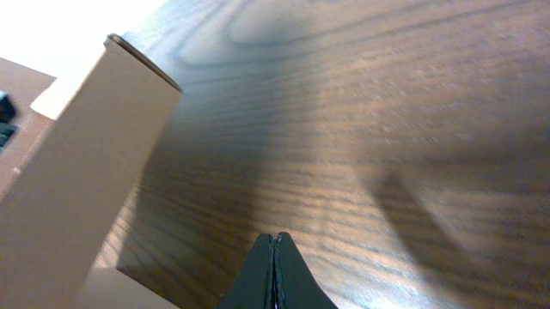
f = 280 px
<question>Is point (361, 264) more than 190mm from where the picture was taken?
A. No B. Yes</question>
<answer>A</answer>
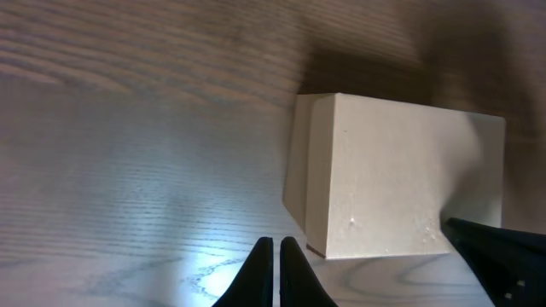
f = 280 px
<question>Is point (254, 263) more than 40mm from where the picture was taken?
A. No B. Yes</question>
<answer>B</answer>
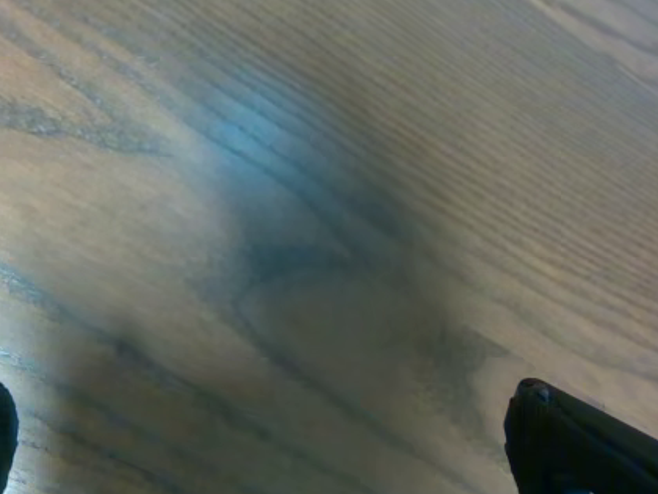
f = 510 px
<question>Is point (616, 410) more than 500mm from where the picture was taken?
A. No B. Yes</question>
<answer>A</answer>
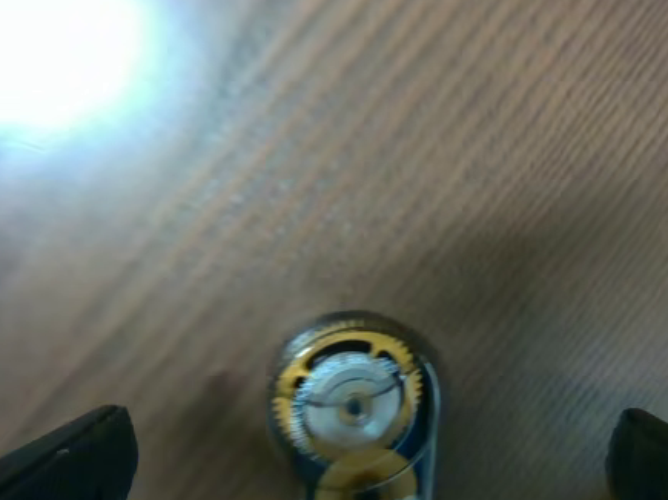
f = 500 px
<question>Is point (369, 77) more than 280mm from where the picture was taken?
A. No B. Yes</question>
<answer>A</answer>
